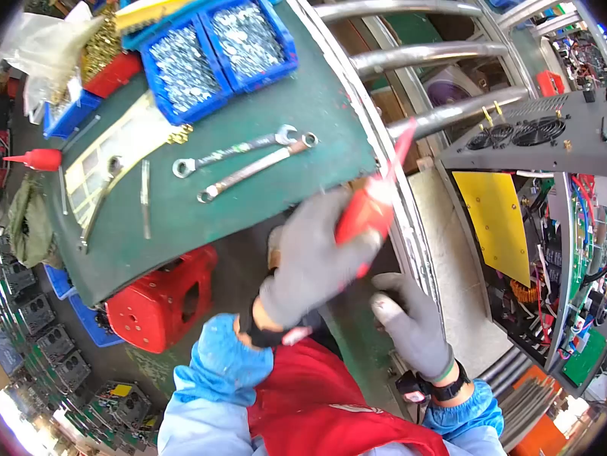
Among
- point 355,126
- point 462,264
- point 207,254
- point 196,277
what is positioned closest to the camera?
point 355,126

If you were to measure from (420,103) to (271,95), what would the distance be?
0.507 metres

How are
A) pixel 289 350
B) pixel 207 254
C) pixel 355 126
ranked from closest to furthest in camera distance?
pixel 355 126 < pixel 289 350 < pixel 207 254

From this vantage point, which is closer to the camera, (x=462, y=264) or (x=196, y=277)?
(x=462, y=264)

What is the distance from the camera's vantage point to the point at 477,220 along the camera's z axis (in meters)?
0.334

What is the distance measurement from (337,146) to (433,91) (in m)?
1.074

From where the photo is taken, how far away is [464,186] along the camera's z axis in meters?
0.323

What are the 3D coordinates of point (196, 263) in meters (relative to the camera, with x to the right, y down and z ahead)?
(-0.476, 0.161, 0.953)

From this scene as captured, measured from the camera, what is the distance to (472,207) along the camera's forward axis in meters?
0.331

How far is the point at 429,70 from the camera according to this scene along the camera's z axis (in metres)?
0.733

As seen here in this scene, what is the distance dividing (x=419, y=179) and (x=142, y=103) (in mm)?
513

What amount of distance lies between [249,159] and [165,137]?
15.2 cm

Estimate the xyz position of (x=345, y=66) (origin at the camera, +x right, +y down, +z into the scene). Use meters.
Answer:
(0.072, -0.273, 0.320)

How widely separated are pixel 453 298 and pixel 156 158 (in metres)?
0.636

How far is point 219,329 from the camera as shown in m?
0.248

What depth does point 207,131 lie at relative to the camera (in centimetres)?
31.2

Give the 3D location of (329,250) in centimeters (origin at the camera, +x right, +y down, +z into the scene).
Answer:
(2.3, 1.9, 20.3)

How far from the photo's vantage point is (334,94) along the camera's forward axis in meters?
0.309

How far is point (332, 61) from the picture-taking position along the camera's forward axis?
322mm

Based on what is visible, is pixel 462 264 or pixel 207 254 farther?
pixel 207 254

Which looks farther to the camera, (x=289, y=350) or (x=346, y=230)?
(x=289, y=350)

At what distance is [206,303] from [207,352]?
84.1cm

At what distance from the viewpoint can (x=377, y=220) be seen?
223 mm
